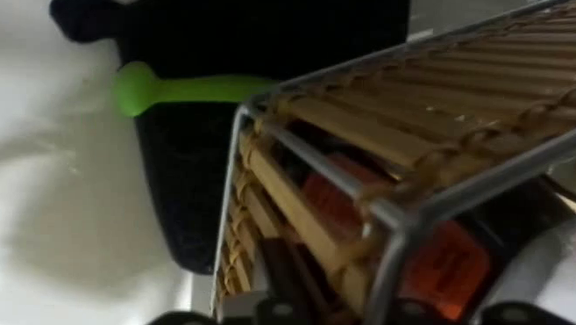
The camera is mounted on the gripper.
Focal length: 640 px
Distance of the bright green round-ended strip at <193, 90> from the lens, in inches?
10 in
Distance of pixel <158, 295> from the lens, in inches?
13 in
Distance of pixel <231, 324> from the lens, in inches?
5 in
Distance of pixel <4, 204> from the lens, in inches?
9 in
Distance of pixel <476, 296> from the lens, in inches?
8 in
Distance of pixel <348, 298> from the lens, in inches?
5 in
